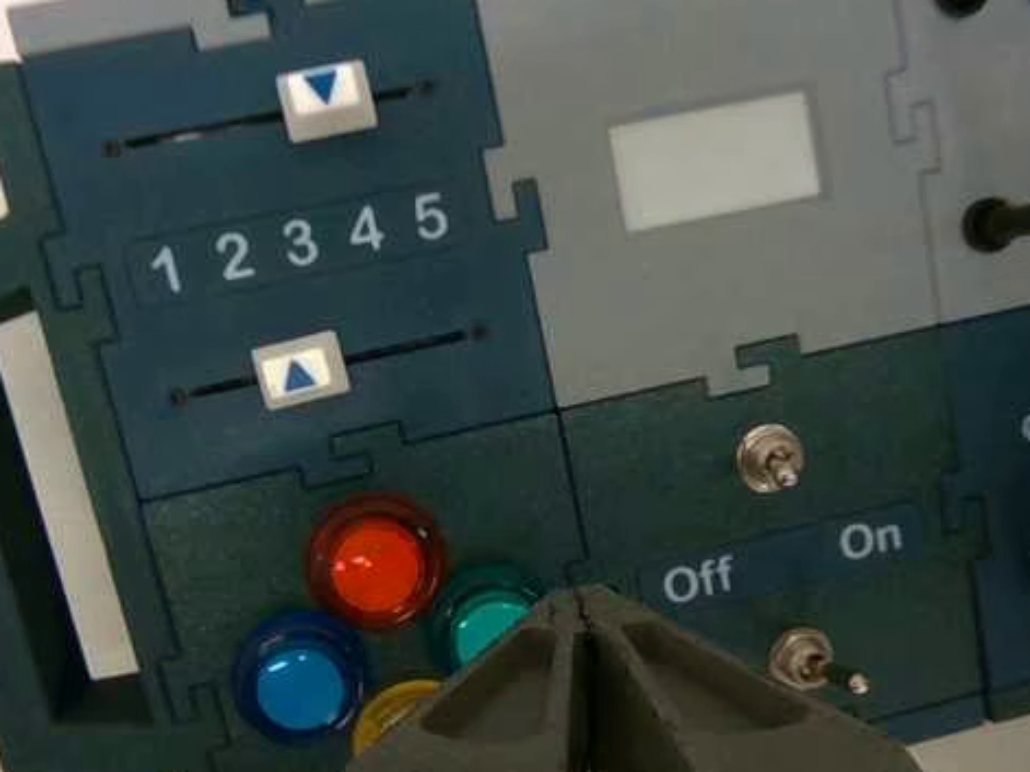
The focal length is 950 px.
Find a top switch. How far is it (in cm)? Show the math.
Location: (324, 92)
Opposite edges: (282, 111), (369, 92)
Size in the image = √((369 − 282)² + (111 − 92)²) = 89 px
True size ≈ 1.9 cm
Depth = focal length × true size ÷ size in the image = 950 × 1.9 ÷ 89 = 20.3 cm
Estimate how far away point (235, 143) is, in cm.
21.0
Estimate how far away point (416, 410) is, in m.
0.224
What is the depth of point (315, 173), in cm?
21.3
